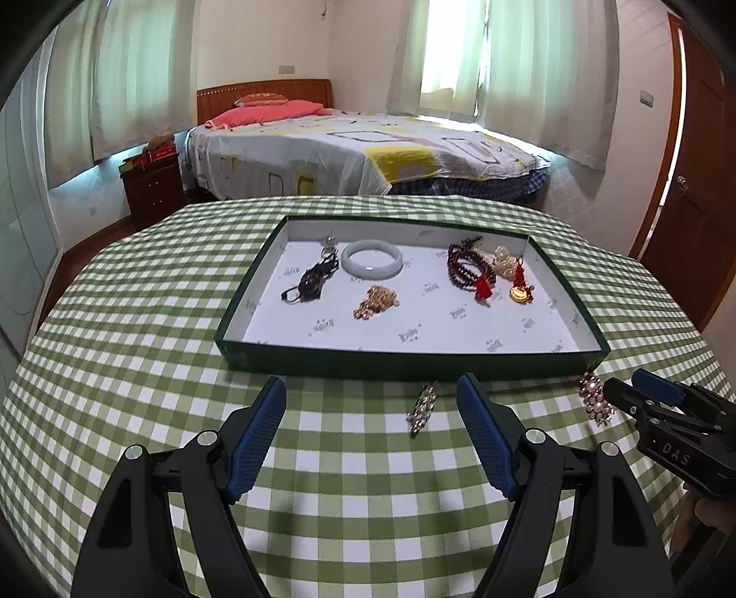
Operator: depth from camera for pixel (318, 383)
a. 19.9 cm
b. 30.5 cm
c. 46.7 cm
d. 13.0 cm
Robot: a
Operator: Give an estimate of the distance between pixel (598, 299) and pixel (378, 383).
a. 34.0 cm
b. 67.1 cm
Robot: a
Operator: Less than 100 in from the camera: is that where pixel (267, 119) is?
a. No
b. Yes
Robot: b
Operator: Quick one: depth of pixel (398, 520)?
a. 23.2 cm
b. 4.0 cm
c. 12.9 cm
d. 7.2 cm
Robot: c
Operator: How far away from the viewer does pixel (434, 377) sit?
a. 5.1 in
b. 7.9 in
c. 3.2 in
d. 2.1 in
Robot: b
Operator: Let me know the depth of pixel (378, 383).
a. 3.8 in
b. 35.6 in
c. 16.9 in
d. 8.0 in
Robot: d
